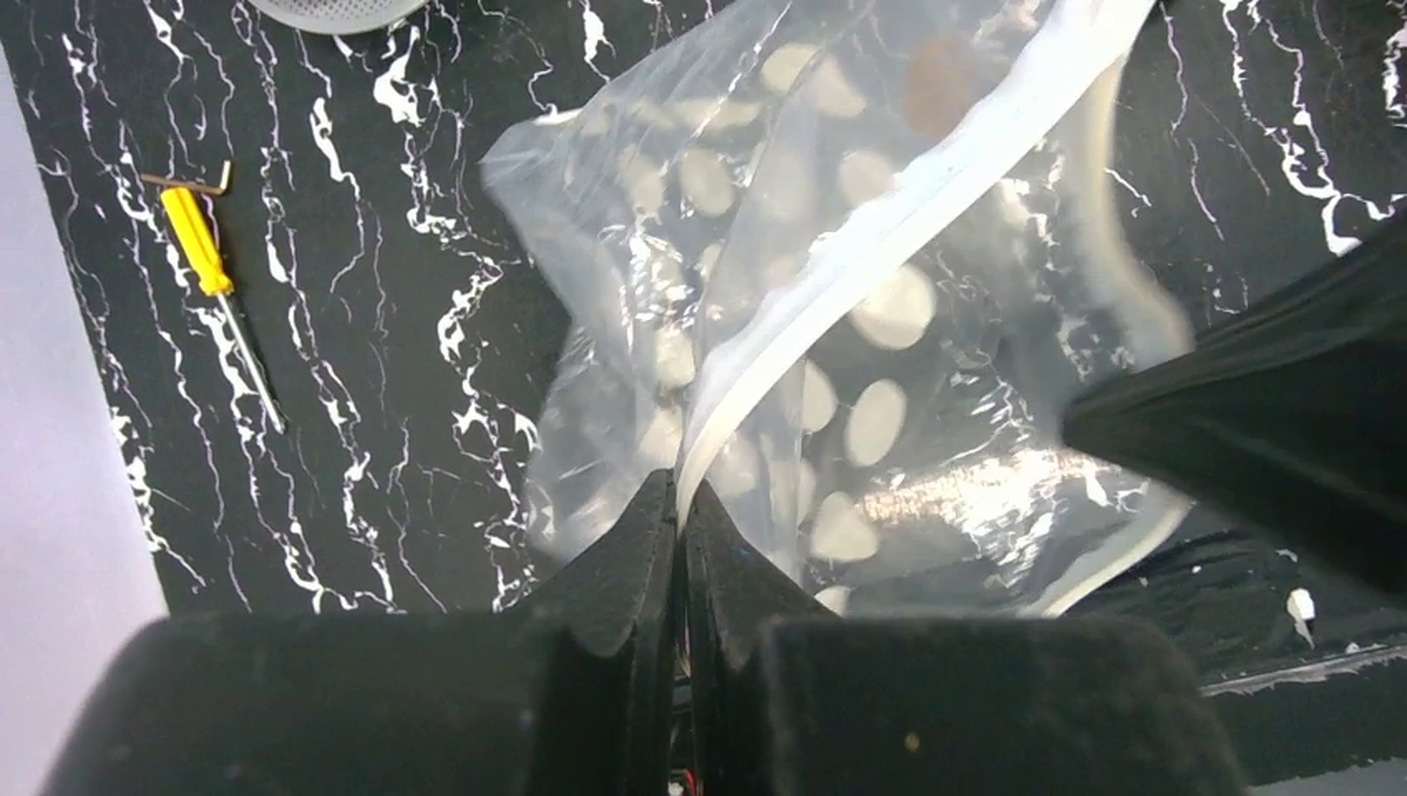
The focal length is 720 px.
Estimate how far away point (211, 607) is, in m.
0.47
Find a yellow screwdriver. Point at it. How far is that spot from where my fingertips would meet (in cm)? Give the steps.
Where the fingertips would meet: pixel (679, 490), depth ≈ 14.9 cm
Yellow screwdriver: pixel (178, 199), depth ≈ 43.6 cm
Ahead = object depth − fingertip depth = 43.6 − 14.9 = 28.7 cm
Right of the fingertips ≈ -31.3 cm
Down from the fingertips ≈ -14.4 cm
Distance = √(ahead² + right² + down²) = √(28.7² + (-31.3)² + (-14.4)²) = 44.8 cm
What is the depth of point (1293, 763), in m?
0.37
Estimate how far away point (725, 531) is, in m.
0.11
